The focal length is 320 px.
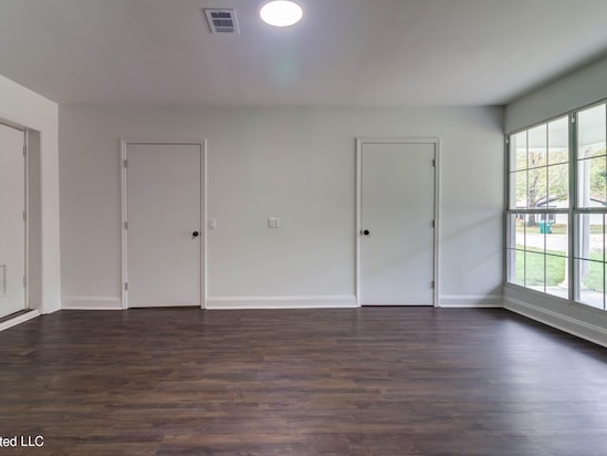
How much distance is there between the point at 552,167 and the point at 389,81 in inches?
78.3

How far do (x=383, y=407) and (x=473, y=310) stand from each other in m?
2.61

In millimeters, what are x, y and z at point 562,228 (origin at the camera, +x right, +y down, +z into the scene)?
(2660, 6, 3355)

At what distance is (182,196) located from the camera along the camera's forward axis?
3.96 meters

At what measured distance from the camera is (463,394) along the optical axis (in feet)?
6.82

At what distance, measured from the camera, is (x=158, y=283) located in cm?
397

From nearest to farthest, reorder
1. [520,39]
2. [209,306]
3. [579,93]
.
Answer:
[520,39]
[579,93]
[209,306]

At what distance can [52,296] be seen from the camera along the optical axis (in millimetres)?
3837

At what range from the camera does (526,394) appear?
6.85ft

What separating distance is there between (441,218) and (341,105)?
189cm

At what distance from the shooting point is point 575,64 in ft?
9.60

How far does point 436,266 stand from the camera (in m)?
4.09

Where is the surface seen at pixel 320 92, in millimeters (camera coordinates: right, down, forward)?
(179, -1476, 3533)

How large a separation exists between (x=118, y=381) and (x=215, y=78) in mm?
2683

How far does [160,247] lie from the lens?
13.0 feet

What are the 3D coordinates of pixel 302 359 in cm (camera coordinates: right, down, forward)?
(-1, 104, 258)

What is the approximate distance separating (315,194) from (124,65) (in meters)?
2.33

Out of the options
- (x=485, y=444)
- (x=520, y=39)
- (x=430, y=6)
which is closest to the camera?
(x=485, y=444)

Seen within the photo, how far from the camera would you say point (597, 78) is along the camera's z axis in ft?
9.44

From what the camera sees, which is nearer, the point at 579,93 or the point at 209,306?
the point at 579,93

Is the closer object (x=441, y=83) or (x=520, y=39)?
(x=520, y=39)

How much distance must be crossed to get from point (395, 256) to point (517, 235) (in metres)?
1.50
